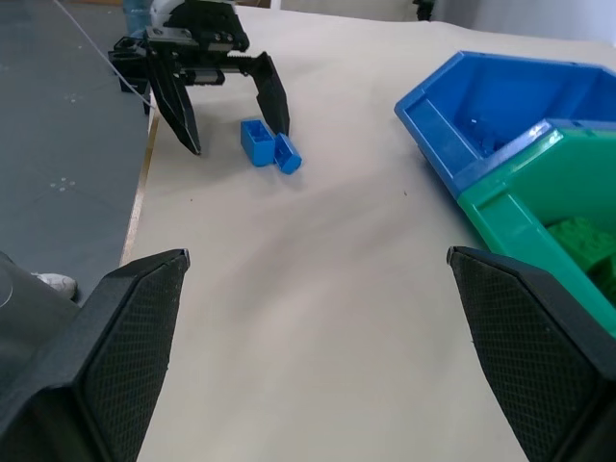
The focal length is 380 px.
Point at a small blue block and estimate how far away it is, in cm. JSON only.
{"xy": [257, 140], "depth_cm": 27.2}
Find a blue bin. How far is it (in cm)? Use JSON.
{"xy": [482, 108], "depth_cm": 32.2}
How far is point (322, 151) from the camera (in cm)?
30.6
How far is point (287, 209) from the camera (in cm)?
25.1
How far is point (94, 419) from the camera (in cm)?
5.6
